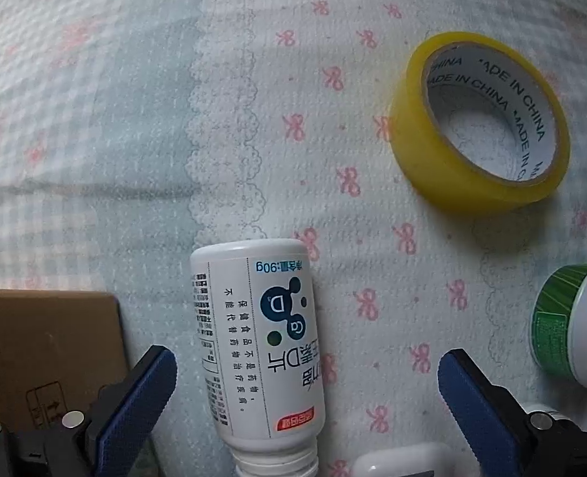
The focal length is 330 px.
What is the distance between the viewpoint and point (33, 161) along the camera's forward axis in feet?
0.56

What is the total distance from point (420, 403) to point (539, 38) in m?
0.28

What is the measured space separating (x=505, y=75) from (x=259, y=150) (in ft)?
0.48

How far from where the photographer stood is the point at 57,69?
18.2cm

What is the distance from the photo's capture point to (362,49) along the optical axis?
17.3cm

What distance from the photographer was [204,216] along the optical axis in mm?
163

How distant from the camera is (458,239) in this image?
15.8 cm

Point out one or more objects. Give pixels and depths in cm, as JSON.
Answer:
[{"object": "white pill bottle", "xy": [258, 355], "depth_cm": 11.2}, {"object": "open cardboard box", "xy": [33, 355], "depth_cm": 8.5}]

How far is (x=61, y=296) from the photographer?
4.45 inches

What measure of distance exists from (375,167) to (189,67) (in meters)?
0.12

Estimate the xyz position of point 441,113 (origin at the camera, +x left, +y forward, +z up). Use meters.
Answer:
(-0.084, 0.169, 0.073)

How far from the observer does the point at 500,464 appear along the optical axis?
56 millimetres

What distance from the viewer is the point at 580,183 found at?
155 mm

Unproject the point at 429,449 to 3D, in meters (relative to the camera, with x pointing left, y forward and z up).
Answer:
(-0.070, 0.136, -0.108)

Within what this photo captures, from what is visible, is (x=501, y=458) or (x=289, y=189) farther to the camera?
(x=289, y=189)

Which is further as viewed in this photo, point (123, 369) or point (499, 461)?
point (123, 369)

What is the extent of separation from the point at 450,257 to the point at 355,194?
0.06 metres

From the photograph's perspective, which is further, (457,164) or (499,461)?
(457,164)
